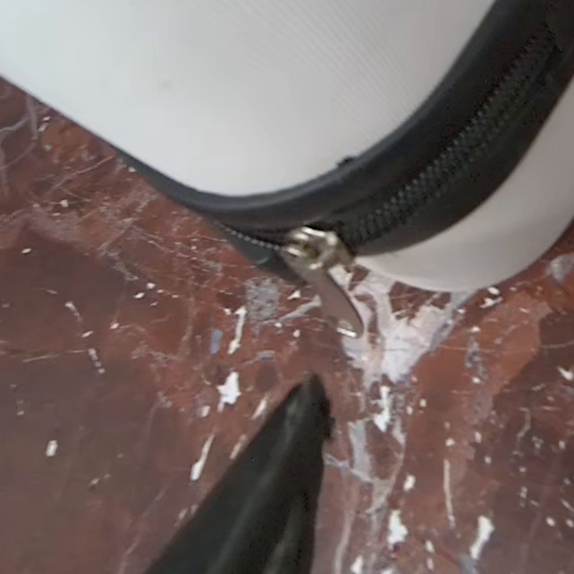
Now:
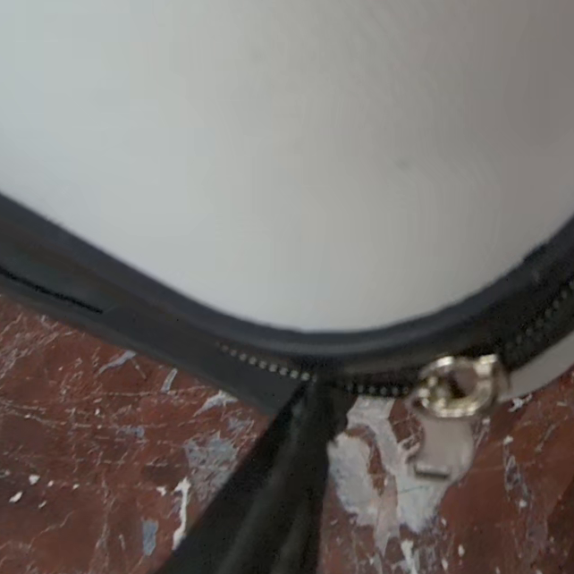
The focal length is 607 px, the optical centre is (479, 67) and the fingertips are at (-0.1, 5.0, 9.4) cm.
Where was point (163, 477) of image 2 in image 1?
[229, 303]
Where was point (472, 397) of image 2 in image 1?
[322, 259]
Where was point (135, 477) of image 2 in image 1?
[211, 298]
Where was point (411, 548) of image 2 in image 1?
[387, 392]
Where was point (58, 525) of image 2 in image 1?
[162, 319]
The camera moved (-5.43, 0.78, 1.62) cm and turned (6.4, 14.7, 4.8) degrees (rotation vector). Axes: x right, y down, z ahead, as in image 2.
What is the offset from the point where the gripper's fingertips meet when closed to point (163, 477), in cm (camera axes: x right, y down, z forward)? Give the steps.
Same point in image 1: (229, 303)
Lens distortion: small
Corrected for the turn = (229, 303) rotated by (-6.4, -14.7, -4.8) degrees = (27, 464)
Shift in x = 27 - 163 = -136 px
Pixels from centre = 27 - 479 = -452 px
Depth = (focal length * move right - pixels from centre * move ahead) / shift = (607 * (-5.43) - (-452) * 1.62) / (-136) = (-3296.01 - (-732.24)) / (-136) = -2563.77 / (-136) = 18.9 cm
Right of the camera ≈ -9.9 cm
Down from the camera ≈ 12.0 cm
Offset = (right, down, depth) - fingertips = (-9.9, 12.0, 18.9) - (-0.1, 5.0, 9.4) = (-9.8, 7.0, 9.5) cm
If I closed now, would that point be between the fingertips? no
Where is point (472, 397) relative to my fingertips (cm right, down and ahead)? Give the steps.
Same point in image 1: (322, 259)
Lens distortion: small
Corrected for the turn = (322, 259) rotated by (-6.4, -14.7, -4.8) degrees = (151, 385)
Shift in x = 151 - 472 = -321 px
Pixels from centre = 151 - 479 = -328 px
Depth = (focal length * move right - pixels from centre * move ahead) / shift = (607 * (-5.43) - (-328) * 1.62) / (-321) = (-3296.01 - (-531.36)) / (-321) = -2764.65 / (-321) = 8.6 cm
Right of the camera ≈ -0.1 cm
Down from the camera ≈ 4.4 cm
Offset = (right, down, depth) - fingertips = (-0.1, 4.4, 8.6) - (-0.1, 5.0, 9.4) = (0.0, -0.6, -0.8) cm
If I closed now, would that point be between the fingertips? yes
